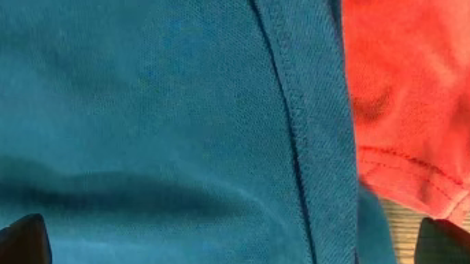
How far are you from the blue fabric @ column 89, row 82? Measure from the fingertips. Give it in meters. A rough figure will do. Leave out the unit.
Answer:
0.12
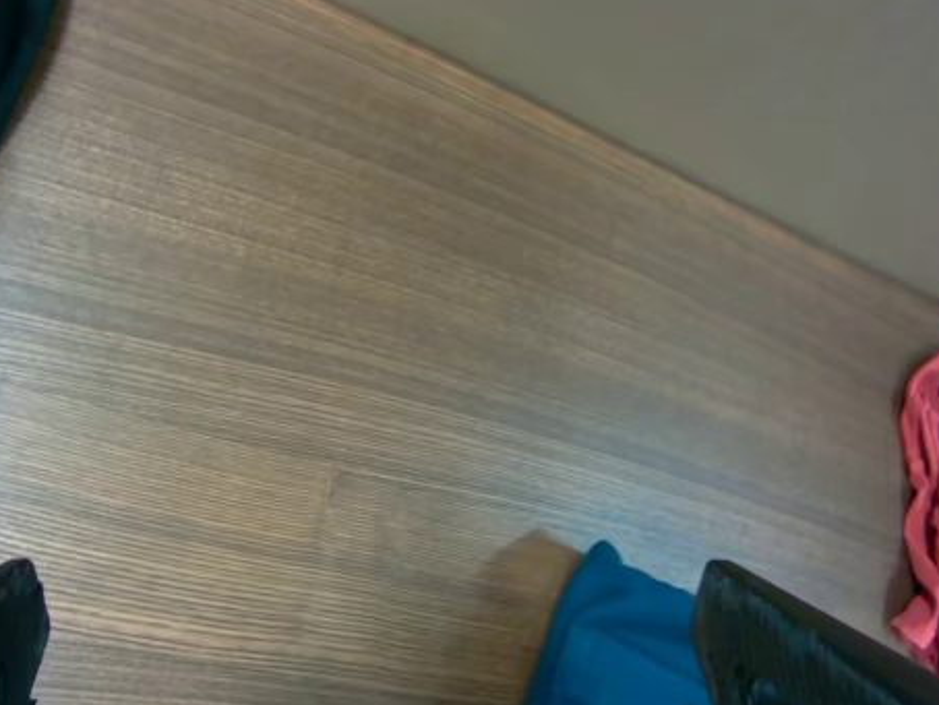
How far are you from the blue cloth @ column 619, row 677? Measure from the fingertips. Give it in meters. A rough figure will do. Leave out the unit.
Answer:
0.32
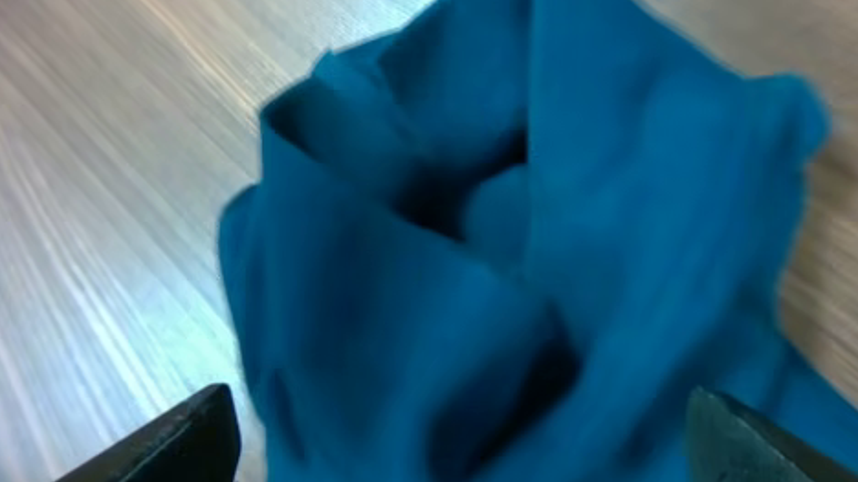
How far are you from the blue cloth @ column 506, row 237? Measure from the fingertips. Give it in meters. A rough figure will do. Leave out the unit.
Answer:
0.12
